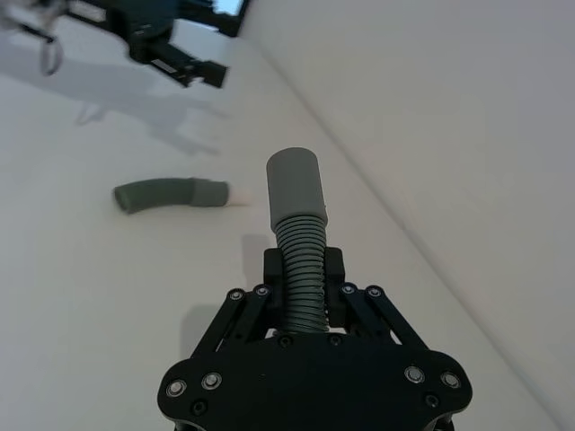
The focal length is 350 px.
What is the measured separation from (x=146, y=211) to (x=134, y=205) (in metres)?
0.01

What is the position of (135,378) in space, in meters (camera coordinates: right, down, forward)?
(-0.109, 0.116, 0.248)

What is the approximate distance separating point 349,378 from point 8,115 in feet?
1.45

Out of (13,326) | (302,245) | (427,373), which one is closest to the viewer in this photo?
(427,373)

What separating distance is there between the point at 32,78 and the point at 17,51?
59 mm

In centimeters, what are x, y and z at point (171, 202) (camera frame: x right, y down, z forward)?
(-12.4, -1.4, 37.0)

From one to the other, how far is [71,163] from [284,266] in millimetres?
305

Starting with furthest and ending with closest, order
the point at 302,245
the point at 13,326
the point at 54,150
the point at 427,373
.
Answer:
the point at 54,150 → the point at 13,326 → the point at 302,245 → the point at 427,373

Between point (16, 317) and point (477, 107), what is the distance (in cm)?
52.3

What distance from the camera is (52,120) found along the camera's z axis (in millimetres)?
390

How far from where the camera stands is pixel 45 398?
0.22 metres

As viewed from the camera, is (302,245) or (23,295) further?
(23,295)

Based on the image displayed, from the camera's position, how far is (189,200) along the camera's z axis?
0.38 m

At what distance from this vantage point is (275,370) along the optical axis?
0.11 meters

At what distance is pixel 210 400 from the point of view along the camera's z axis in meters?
0.10

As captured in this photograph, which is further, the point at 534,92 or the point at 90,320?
the point at 534,92

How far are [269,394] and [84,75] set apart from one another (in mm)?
508

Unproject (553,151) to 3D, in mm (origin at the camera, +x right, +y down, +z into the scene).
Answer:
(292, -71, 385)

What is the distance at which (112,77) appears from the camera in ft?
1.59

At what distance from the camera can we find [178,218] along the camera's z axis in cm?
36.3

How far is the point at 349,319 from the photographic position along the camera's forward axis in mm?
150

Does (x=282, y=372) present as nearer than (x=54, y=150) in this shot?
Yes

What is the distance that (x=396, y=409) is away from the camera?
100 mm
